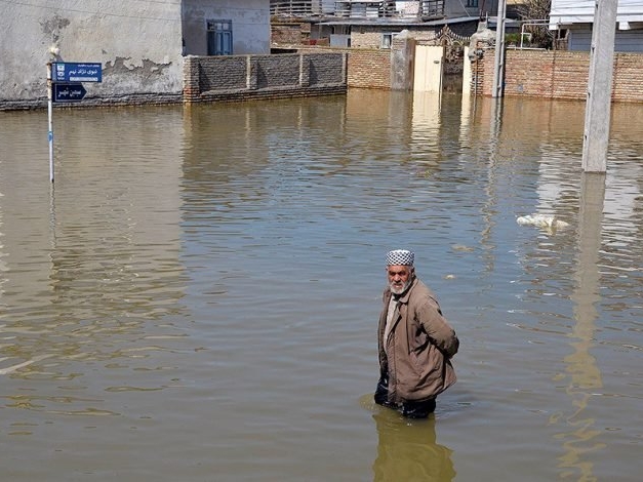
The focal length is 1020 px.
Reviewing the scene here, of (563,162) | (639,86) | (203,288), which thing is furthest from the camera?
(639,86)

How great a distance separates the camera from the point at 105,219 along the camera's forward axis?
1464 centimetres

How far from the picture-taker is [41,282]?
37.0ft

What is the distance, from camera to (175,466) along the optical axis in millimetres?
6831

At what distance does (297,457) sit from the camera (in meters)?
7.02

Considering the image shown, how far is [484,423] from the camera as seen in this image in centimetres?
767

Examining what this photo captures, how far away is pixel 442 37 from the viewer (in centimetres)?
4498

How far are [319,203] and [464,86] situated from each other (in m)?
26.2

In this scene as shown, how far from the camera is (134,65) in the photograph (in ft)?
111

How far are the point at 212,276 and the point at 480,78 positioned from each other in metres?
31.0

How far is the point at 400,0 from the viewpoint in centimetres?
6123

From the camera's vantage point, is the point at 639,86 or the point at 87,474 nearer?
the point at 87,474

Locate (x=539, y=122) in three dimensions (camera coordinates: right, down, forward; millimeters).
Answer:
(6559, -3557, 30592)

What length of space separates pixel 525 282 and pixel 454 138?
582 inches

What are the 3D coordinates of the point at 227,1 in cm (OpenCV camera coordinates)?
(-375, -951, 4027)

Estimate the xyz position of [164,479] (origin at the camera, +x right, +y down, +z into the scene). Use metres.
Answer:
(-1.03, 1.56, 6.64)

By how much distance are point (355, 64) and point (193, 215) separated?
29.3 meters

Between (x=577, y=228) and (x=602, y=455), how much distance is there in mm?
8148

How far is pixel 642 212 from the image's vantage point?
16274mm

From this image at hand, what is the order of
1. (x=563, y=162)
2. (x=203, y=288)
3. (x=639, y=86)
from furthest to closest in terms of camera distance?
(x=639, y=86) > (x=563, y=162) > (x=203, y=288)

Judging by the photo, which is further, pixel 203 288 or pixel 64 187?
pixel 64 187

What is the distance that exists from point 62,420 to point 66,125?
20.2 m
